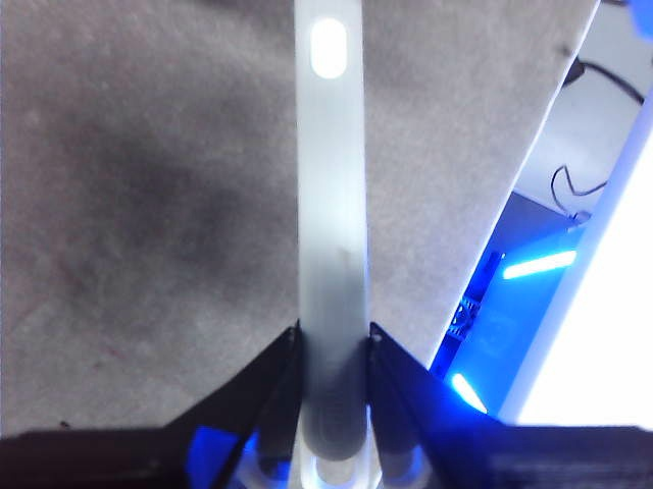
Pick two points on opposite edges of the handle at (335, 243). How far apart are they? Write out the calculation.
Actual size ~ 1.7 cm
Edges: (298, 245), (367, 243)
Size in pixels = sqrt((367 - 298)**2 + (245 - 243)**2) = 69 px
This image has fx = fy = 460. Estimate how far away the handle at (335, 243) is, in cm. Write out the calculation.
Distance = focal length * actual size / size in pixels = 460 * 1.7 / 69 = 11.3 cm
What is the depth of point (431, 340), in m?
0.235
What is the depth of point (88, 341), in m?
0.233
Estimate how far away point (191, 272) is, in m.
0.235
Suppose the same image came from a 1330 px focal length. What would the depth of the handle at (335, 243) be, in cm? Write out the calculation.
Distance = focal length * actual size / size in pixels = 1330 * 1.7 / 69 = 32.8 cm
